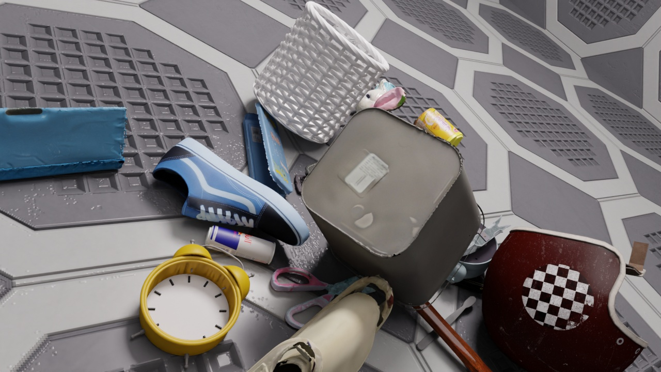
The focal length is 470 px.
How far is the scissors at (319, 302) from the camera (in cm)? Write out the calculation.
Edges: (270, 279), (358, 279)
Real span parallel to the image plane ~ 12.6 cm
Apparent span = 358 - 270 = 88 px
Depth = focal length * real span / apparent span = 470 * 12.6 / 88 = 67.3 cm
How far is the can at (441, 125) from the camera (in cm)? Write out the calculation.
Edges: (420, 115), (462, 138)
Real span parallel to the image plane ~ 11.4 cm
Apparent span = sqrt((462 - 420)**2 + (138 - 115)**2) = 48 px
Depth = focal length * real span / apparent span = 470 * 11.4 / 48 = 111.6 cm
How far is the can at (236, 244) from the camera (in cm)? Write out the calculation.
Edges: (207, 235), (274, 255)
Real span parallel to the image plane ~ 9.8 cm
Apparent span = sqrt((274 - 207)**2 + (255 - 235)**2) = 70 px
Depth = focal length * real span / apparent span = 470 * 9.8 / 70 = 65.8 cm
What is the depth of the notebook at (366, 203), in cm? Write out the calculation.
Edges: (303, 200), (432, 200)
Real span parallel to the image plane ~ 22.1 cm
Apparent span = 432 - 303 = 129 px
Depth = focal length * real span / apparent span = 470 * 22.1 / 129 = 80.5 cm
